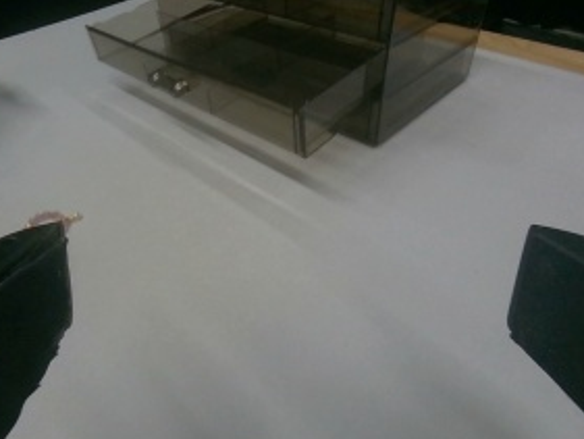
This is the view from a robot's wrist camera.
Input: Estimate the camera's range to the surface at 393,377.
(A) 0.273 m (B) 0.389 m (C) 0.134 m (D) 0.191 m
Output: D
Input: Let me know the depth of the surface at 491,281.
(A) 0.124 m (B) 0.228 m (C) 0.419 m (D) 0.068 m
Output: B
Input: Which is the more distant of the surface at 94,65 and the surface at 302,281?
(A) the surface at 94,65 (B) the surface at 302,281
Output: A
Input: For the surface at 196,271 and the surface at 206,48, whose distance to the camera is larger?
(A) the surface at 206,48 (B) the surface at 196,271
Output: A
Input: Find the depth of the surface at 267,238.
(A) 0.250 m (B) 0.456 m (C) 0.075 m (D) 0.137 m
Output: A
